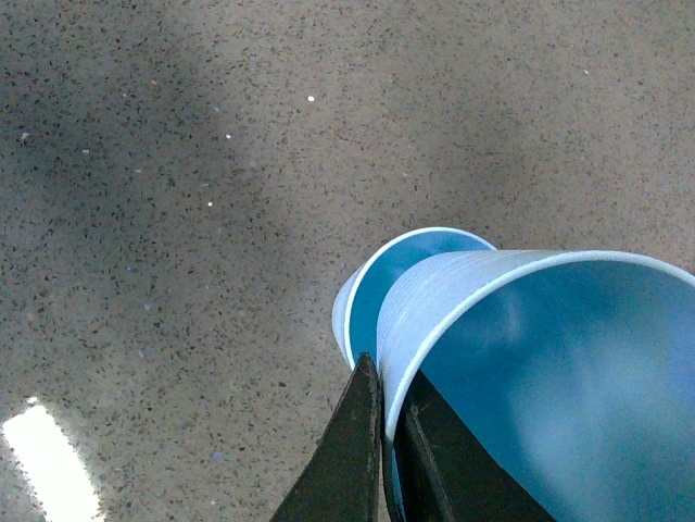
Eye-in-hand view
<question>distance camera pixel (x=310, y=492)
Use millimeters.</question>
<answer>61 mm</answer>
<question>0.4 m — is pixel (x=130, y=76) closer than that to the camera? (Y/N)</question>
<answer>Y</answer>
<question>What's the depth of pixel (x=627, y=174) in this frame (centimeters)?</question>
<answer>29.1 cm</answer>
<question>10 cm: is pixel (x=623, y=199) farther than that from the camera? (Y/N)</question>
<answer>Y</answer>
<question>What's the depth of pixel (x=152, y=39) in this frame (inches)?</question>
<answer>8.9 in</answer>
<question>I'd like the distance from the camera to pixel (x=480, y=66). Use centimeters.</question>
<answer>27.2 cm</answer>
